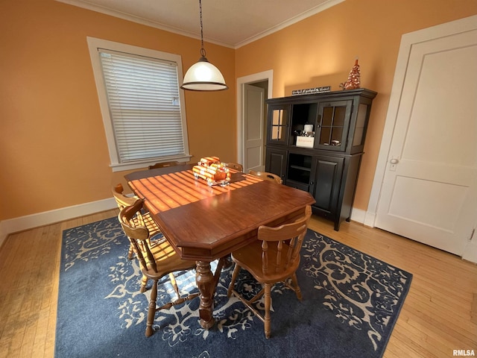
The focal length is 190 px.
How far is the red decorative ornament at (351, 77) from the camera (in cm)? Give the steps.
Opposite edges: (358, 59), (340, 87)
Actual size ≈ 37.0 cm
Apparent size = √((358 - 340)² + (87 - 59)²) = 33 px
Distance from the camera = focal length × actual size / apparent size = 190 × 37.0 / 33 = 213.0 cm
